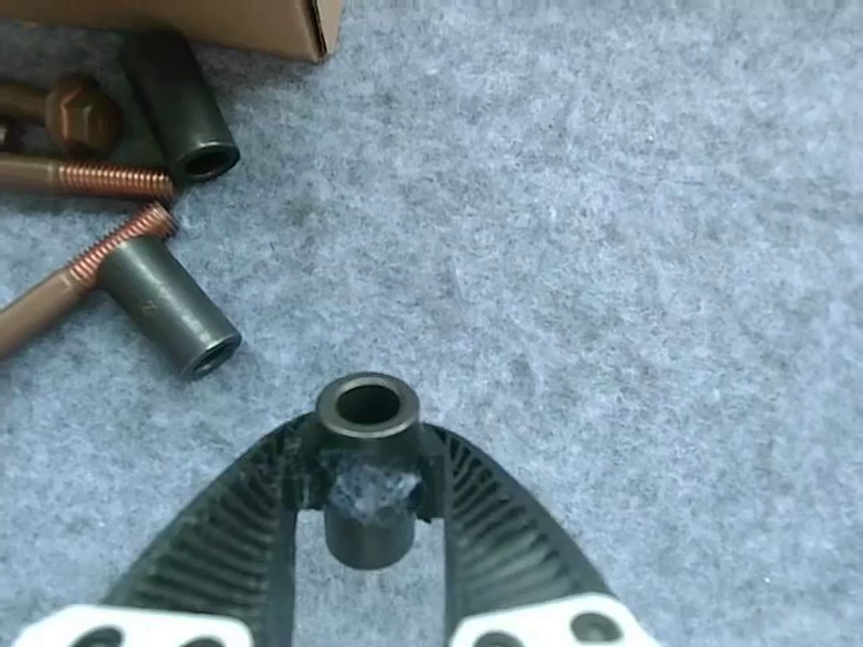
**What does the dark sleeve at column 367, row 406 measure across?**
24 mm

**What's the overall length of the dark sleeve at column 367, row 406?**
37 mm

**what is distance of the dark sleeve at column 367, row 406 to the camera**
114 mm

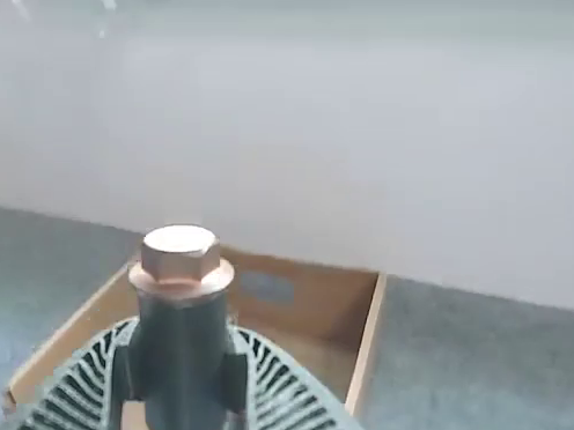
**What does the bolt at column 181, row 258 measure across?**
17 mm

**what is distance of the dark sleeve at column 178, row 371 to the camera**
110 mm

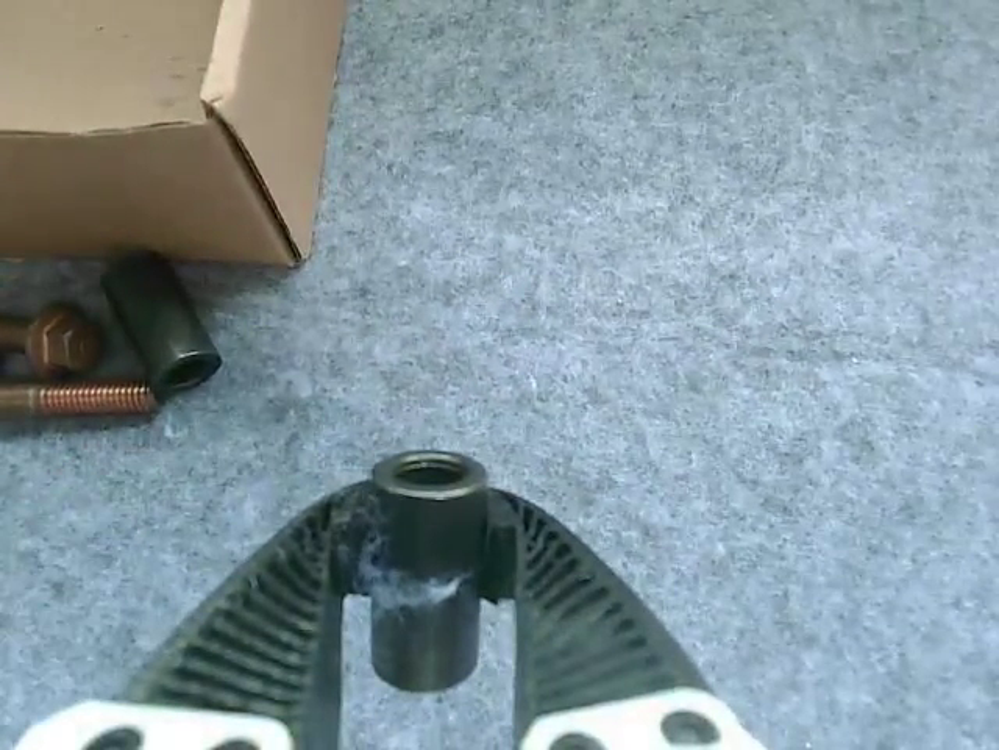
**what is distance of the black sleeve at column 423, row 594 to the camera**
108 mm

